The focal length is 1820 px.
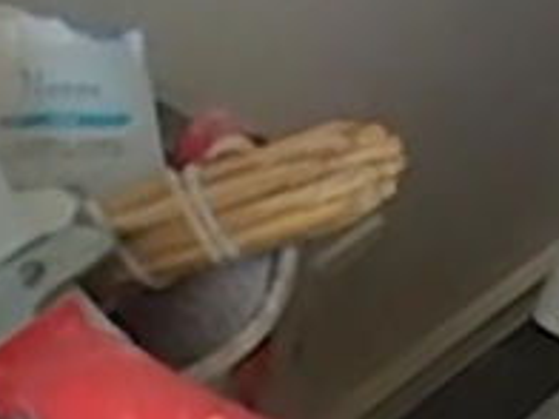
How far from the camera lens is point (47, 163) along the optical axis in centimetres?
59.2

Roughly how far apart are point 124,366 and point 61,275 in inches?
3.08

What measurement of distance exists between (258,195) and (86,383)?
11.8cm

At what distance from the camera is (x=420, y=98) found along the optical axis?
125.2cm

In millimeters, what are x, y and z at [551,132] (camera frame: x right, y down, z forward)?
(204, -58, 1378)

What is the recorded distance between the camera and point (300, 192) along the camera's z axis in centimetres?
54.6

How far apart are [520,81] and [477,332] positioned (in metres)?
0.28

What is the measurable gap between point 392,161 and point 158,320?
0.11 meters

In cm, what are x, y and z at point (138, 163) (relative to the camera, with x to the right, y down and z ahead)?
(-4.7, -1.5, 59.8)

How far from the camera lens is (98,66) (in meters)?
0.59

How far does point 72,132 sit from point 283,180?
0.08 meters

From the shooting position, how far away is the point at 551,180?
143.2cm

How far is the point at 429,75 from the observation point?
124.2 cm

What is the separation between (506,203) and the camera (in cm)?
138.8

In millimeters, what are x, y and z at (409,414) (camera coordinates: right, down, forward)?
(105, 166, 1477)

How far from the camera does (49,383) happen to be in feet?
1.50

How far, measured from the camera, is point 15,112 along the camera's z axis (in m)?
0.58
